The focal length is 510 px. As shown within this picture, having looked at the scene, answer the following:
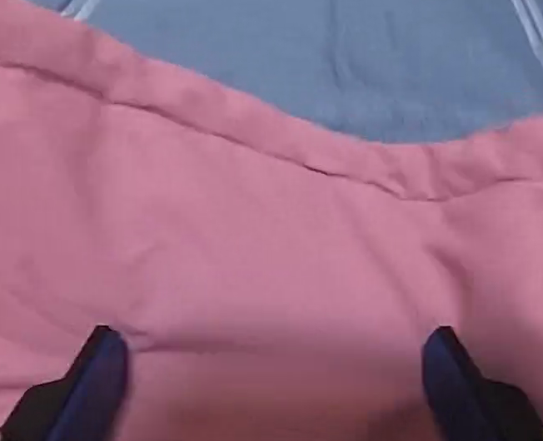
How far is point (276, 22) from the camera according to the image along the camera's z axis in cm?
29.3

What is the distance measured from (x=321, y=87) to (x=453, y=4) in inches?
5.41

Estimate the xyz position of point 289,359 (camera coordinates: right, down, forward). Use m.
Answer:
(0.004, 0.034, 0.122)

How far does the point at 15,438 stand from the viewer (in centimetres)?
7.3

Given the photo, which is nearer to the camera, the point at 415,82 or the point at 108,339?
the point at 108,339

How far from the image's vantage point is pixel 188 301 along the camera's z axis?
129 mm

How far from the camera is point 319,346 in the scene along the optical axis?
12.3 cm

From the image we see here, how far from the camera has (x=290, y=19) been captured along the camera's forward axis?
29.5cm

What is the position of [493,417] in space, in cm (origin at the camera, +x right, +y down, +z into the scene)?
(3.9, 3.5, 7.9)

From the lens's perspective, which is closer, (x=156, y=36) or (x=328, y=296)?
(x=328, y=296)

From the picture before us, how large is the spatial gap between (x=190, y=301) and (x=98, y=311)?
25 mm

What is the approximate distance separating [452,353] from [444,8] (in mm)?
281

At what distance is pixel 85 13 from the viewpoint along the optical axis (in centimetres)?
29.8

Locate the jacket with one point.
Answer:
(38, 198)

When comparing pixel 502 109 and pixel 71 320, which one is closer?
pixel 71 320

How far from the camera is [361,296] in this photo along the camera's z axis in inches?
5.15

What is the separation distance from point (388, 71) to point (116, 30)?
6.42 inches

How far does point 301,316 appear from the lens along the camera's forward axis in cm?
12.8
